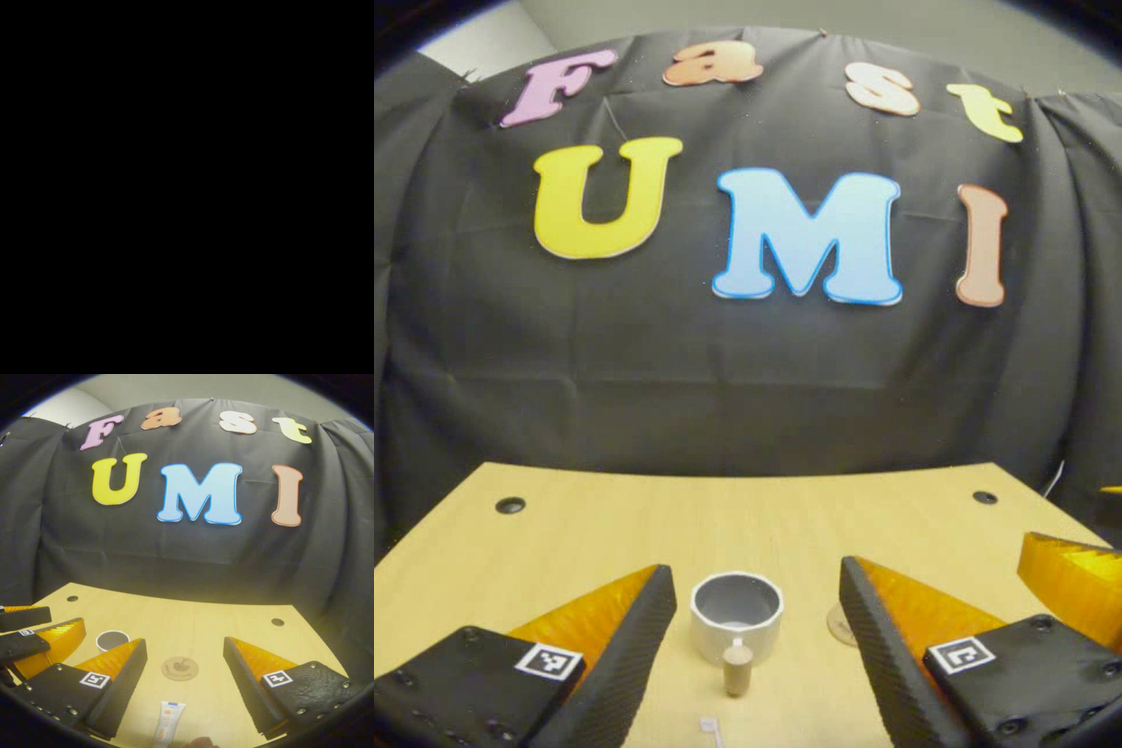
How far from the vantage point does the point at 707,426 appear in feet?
2.496

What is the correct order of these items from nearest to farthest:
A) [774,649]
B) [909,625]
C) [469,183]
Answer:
[909,625] → [774,649] → [469,183]

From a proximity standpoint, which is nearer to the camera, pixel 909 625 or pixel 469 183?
pixel 909 625

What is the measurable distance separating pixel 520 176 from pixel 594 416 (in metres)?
0.657

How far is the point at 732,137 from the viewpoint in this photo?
2.065 feet

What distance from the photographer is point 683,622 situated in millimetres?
348

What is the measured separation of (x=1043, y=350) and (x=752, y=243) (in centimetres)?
73.4

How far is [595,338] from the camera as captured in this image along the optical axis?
713mm

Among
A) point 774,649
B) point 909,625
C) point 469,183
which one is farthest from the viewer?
point 469,183

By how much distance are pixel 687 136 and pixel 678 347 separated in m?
0.520

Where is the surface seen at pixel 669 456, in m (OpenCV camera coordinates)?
(-0.169, 0.202, 0.769)

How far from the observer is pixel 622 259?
2.231 feet

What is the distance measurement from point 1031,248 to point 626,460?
1076 millimetres

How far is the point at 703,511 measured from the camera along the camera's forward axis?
2.027 ft

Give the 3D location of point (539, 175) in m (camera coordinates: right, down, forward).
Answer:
(-0.454, -0.509, 0.611)

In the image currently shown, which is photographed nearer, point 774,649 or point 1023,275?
point 774,649

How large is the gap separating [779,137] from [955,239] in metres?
0.455

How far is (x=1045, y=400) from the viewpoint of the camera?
720mm

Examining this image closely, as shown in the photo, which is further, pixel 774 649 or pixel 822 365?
pixel 822 365

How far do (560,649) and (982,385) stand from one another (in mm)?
877

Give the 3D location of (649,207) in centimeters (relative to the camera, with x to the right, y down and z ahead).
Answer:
(-19.2, -38.0, 65.5)

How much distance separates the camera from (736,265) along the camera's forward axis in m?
0.699

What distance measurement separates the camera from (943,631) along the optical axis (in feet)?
0.222
